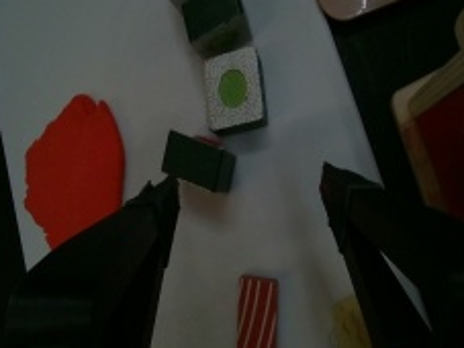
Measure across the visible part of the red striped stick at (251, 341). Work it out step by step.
Real size: about 2.4 cm
Edge pixels: (238, 341), (275, 342)
Size in pixels = sqrt((275 - 238)^2 + (342 - 341)^2) = 37 px
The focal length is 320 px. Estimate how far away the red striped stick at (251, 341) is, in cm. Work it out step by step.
Distance from the camera = focal length * real size / size in pixels = 320 * 2.4 / 37 = 20.8 cm
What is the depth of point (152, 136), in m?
0.24
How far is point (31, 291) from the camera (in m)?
0.07
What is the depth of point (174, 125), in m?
0.24
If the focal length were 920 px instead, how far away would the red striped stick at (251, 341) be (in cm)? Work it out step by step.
Distance from the camera = focal length * real size / size in pixels = 920 * 2.4 / 37 = 59.7 cm
